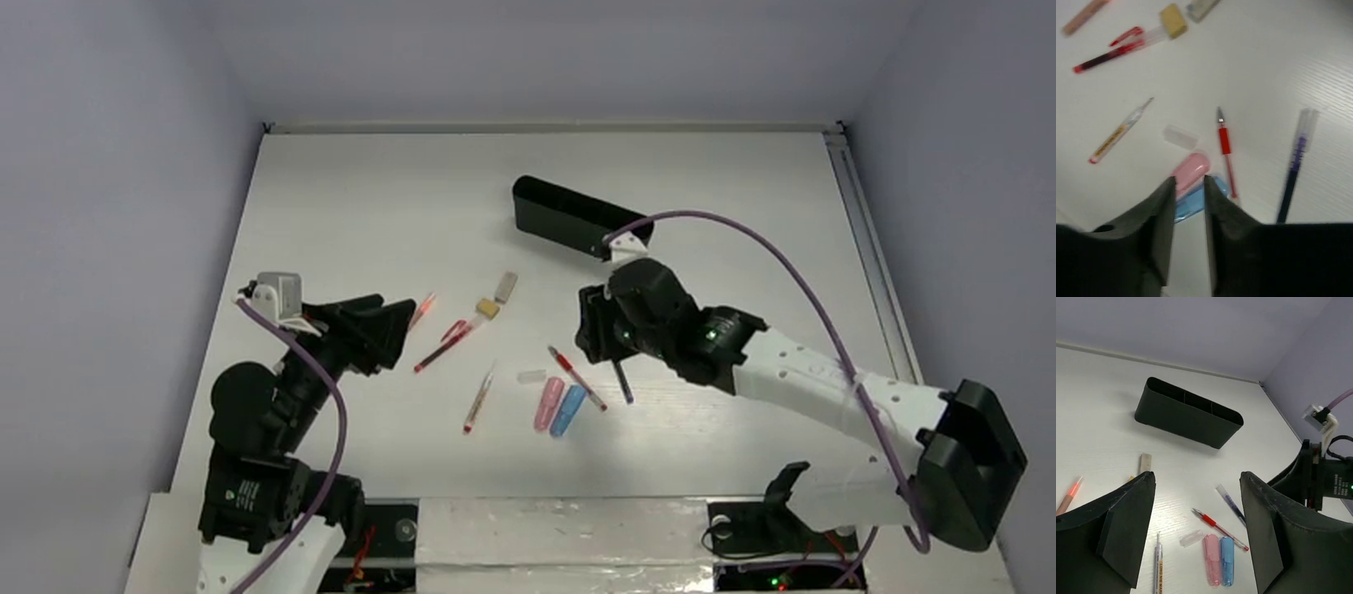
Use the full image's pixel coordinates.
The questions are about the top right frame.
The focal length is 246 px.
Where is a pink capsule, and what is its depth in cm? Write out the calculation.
Location: (1189, 170)
Endpoints: (1179, 163), (1197, 183)
Size in pixels = √((1197 - 1179)² + (183 - 163)²) = 27 px
True size ≈ 3.2 cm
Depth = focal length × true size / size in pixels = 246 × 3.2 / 27 = 29.2 cm
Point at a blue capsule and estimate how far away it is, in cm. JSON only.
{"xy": [1188, 209], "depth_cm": 28.4}
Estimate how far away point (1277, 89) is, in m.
0.261
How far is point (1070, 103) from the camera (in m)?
0.346
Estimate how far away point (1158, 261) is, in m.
0.097
